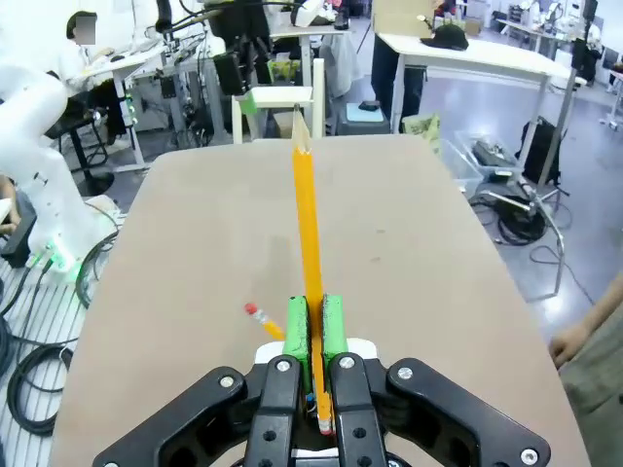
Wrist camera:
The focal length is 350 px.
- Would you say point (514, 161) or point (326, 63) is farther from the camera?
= point (326, 63)
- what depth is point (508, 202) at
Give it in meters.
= 1.82
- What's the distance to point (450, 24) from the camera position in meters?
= 1.45
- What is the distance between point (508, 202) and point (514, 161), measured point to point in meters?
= 0.41
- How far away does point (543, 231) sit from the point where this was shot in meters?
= 1.72
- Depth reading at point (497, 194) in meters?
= 1.88
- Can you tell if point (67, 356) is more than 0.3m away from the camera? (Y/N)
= Y.
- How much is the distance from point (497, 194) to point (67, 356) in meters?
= 2.12
